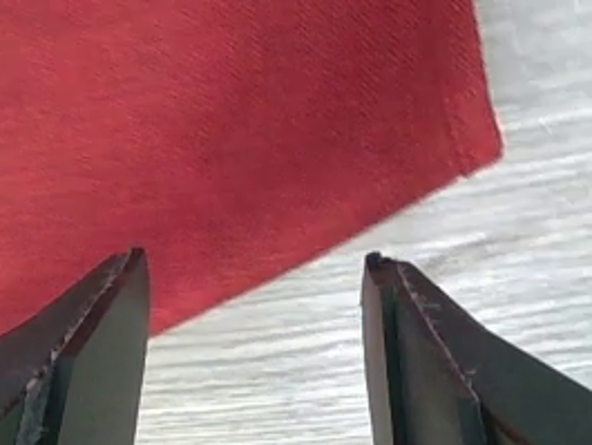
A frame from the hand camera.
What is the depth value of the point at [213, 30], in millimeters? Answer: about 196 mm
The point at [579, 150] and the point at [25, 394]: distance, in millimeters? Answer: about 143 mm
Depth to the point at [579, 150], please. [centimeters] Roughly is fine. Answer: about 19 cm
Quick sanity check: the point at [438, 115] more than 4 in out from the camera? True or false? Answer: true
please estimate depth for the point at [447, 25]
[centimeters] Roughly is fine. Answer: about 19 cm
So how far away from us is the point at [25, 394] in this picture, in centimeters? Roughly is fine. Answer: about 9 cm
